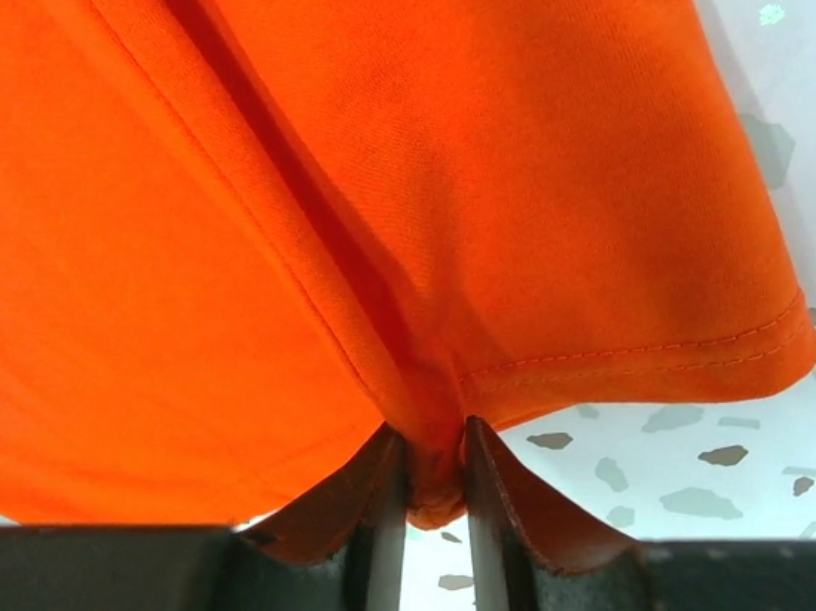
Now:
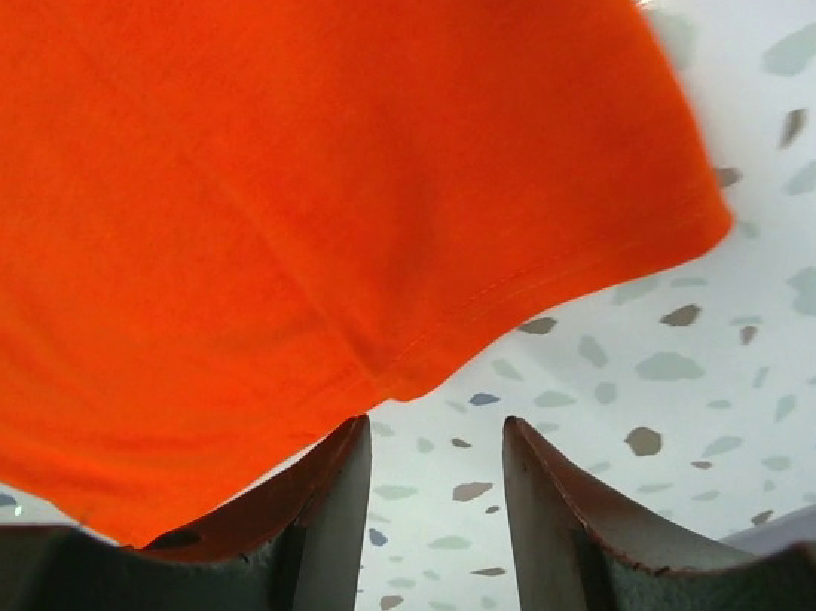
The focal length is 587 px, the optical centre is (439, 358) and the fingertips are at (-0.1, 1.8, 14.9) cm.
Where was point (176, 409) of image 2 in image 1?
[143, 450]
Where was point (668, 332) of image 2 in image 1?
[705, 469]
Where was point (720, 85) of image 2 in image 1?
out of view
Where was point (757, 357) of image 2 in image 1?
[810, 510]
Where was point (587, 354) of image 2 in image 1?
[605, 477]
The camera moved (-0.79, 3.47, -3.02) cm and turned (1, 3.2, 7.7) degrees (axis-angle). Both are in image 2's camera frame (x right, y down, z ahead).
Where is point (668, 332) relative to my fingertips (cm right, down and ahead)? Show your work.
Same point in image 1: (705, 469)
Lens distortion: small
With the camera's turn undone = (705, 469) rotated by (-1, -3.2, -7.7) degrees = (680, 443)
Disparity in y = 443 - 332 = 111 px
Pixels from centre = 443 - 358 = 85 px
Depth = (focal length * move down - pixels from centre * move ahead) / disparity = (587 * 3.47 - 85 * (-3.02)) / 111 = (2036.89 - (-256.7)) / 111 = 2293.59 / 111 = 20.7 cm
Right of the camera = (x - centre x) * depth / focal length = (668 - 439) * 20.7 / 587 = 8.1 cm
Down from the camera = (y - centre y) * depth / focal length = (332 - 358) * 20.7 / 587 = -0.9 cm
Offset = (right, down, depth) - fingertips = (8.1, -0.9, 20.7) - (-0.1, 1.8, 14.9) = (8.2, -2.7, 5.8) cm
Is that point where the fingertips would close? no
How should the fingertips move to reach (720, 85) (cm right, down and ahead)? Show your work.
Same point in image 1: out of view, so can't triangulate
Estimated depth ≈ 15.2 cm
Right of the camera ≈ 7.4 cm
Down from the camera ≈ -7.2 cm
Offset = (right, down, depth) - fingertips = (7.4, -7.2, 15.2) - (-0.1, 1.8, 14.9) = (7.5, -9.0, 0.3) cm
Is that point where the fingertips would close? no
